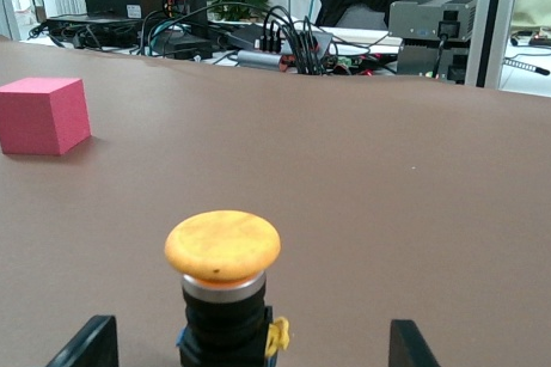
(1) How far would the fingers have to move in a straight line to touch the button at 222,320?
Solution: The fingertips are 2.2 centimeters from the button at 222,320.
